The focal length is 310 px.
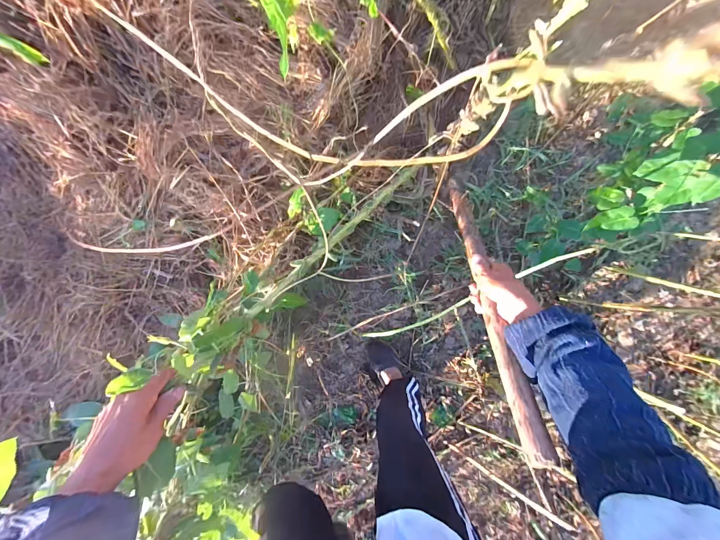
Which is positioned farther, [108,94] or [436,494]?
[108,94]

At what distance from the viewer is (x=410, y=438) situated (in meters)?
0.643

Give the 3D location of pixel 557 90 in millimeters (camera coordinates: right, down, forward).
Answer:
(623, -567, 990)

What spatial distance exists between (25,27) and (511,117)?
1.329m

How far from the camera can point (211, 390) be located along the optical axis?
987 mm

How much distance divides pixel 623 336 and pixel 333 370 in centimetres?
96.0

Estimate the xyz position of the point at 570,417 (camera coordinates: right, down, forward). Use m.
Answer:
(0.222, 0.156, 0.330)

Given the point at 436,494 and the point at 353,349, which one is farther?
the point at 353,349

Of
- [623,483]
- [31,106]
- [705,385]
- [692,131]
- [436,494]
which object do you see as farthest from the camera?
[705,385]

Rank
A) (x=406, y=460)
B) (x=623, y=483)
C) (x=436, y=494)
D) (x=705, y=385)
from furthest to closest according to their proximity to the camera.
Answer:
1. (x=705, y=385)
2. (x=406, y=460)
3. (x=436, y=494)
4. (x=623, y=483)

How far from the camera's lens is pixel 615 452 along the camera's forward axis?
0.280 metres

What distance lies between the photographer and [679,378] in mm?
1005

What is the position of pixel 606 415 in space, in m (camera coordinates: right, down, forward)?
(0.236, 0.139, 0.300)

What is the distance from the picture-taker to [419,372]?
1.085m

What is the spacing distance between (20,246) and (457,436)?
1517 millimetres

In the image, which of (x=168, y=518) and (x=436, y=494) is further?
(x=168, y=518)

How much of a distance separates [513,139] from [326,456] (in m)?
1.249

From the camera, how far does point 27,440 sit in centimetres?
90.0

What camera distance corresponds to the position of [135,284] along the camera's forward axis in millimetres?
936

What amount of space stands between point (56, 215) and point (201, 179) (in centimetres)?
54.0

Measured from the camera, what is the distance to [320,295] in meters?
1.075

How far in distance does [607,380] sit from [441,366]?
790 mm

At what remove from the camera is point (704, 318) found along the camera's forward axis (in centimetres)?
98.1
